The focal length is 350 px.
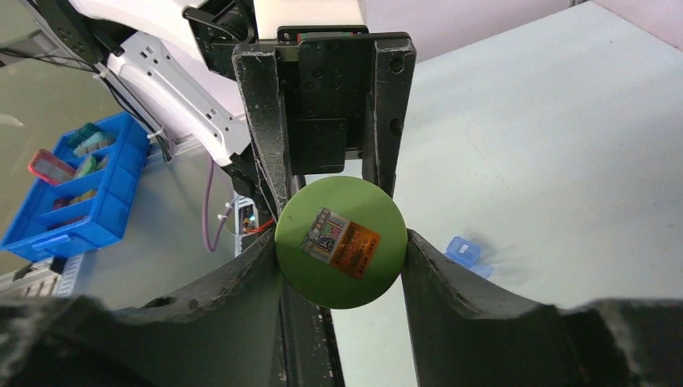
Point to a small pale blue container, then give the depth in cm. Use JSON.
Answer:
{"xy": [462, 251], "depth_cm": 46.6}

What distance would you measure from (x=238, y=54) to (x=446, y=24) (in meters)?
0.731

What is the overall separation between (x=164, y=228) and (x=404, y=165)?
1.573ft

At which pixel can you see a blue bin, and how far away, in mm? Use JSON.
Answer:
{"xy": [81, 194], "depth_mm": 761}

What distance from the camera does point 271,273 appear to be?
0.119 m

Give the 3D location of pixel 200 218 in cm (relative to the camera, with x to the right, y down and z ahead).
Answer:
(-27.7, 4.6, 66.8)

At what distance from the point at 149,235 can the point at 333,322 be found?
0.431 meters

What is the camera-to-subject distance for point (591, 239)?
0.451 metres

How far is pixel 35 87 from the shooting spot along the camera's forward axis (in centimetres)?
94.0

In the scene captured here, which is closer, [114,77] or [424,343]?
[424,343]

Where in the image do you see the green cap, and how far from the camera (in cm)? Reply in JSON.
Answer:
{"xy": [322, 278], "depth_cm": 12.6}

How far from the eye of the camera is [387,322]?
0.460 metres

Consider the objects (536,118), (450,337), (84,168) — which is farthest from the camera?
(84,168)

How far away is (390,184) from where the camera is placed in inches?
7.78

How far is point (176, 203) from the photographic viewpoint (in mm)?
715

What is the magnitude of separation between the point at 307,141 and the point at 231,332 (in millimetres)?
160

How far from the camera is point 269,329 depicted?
0.115 metres

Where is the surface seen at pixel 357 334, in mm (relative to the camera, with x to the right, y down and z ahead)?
(17, 186, 460)

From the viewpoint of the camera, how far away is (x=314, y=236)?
12.7 cm

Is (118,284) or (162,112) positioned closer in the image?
(118,284)
